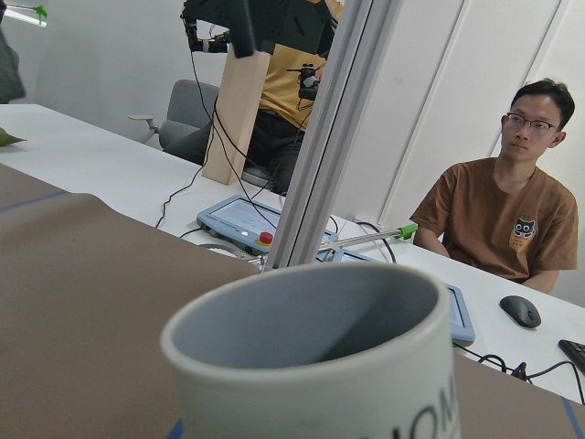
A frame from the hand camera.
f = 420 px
Q: How far back is pixel (505, 54) relative to pixel (217, 116), as seen by the camera? Measure in mm. Just the number.
A: 888
Q: what is distance of pixel (317, 208) to the camera
Measure in mm. Just the number.
A: 559
Q: How far into the scene is pixel (421, 142), counting from the camera? Measure in mm. Just the number.
A: 2341
Q: How far away does pixel (251, 226) sit from the point where this was shot? Measure in mm. Just the number.
A: 976
Q: how far is it pixel (421, 142) to pixel (251, 226)
Measure in mm. Just the number.
A: 1645
Q: What's the camera's distance to pixel (228, 410)? Measure in mm. Just the number.
A: 98
